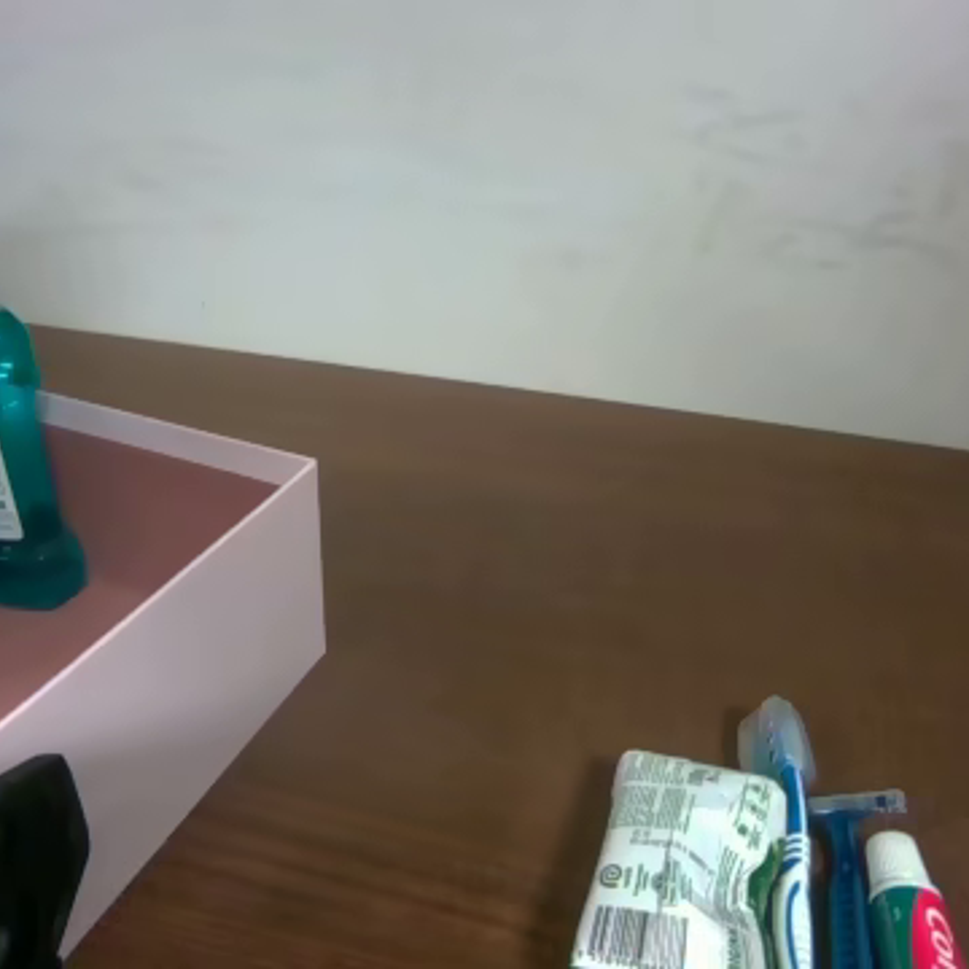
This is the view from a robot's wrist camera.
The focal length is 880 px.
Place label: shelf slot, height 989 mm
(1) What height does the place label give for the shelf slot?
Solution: 989 mm
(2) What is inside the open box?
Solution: A teal bottle
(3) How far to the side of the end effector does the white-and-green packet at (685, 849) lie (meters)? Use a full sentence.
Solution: Centering the tool tip on the white-and-green packet at (685, 849) calls for a sideways translation of 0.053 metres to the right.
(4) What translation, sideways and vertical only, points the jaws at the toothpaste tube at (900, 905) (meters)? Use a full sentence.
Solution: Aiming the tool tip at the toothpaste tube at (900, 905) without moving forward requires 0.118 metres to the right and 0.150 metres down.
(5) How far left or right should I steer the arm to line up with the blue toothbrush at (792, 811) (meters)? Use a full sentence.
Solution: To be in line with the blue toothbrush at (792, 811), the fingertips should slide 0.095 metres to the right.
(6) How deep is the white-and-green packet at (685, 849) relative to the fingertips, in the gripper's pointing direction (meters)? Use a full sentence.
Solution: The approach depth from the fingertips to the white-and-green packet at (685, 849) is about 0.114 metres.
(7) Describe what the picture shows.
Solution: A wooden surface against a pale wall holds an open box with a teal bottle in it, and a few bathroom items sit at the lower right.
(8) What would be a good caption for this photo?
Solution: Toiletries lie on a brown wooden surface near an open pale pink box.
